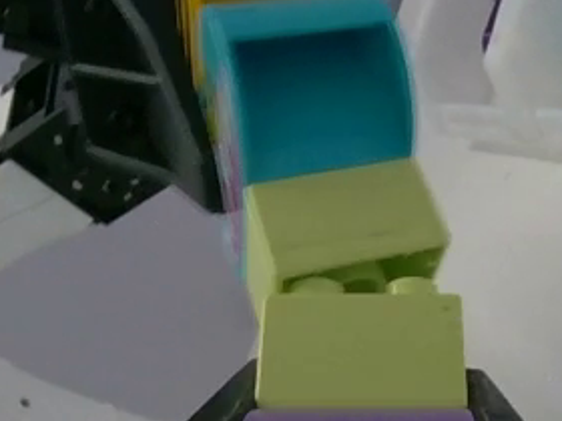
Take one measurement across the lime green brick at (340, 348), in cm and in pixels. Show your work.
Physical size ≈ 3.2 cm
Opposite edges: (259, 350), (461, 347)
Apparent size = sqrt((461 - 259)^2 + (350 - 347)^2) = 202 px
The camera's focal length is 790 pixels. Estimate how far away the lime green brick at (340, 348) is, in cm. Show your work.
Distance = focal length * physical size / apparent size = 790 * 3.2 / 202 = 12.5 cm
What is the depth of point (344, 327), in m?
0.13
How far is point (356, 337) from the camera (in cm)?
12.6
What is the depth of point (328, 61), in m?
0.14
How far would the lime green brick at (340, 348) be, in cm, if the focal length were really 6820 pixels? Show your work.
Distance = focal length * physical size / apparent size = 6820 * 3.2 / 202 = 108.0 cm
